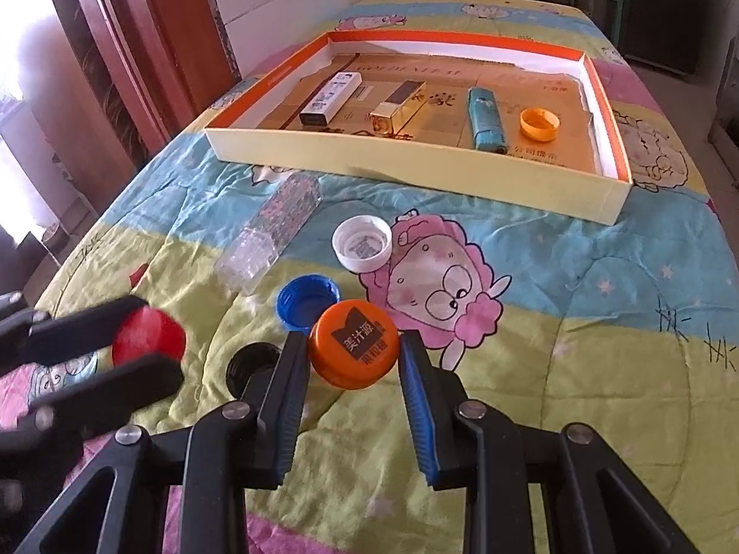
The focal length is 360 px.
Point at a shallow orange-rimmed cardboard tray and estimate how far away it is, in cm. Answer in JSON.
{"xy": [596, 195], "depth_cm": 16.8}
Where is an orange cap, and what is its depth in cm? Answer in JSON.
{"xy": [354, 339], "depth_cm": 11.3}
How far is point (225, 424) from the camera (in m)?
0.07
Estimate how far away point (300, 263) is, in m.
0.20
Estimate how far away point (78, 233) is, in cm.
113.0
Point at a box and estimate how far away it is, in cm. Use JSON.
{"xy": [406, 100], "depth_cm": 25.8}
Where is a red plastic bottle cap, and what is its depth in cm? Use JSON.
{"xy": [148, 331], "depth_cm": 10.6}
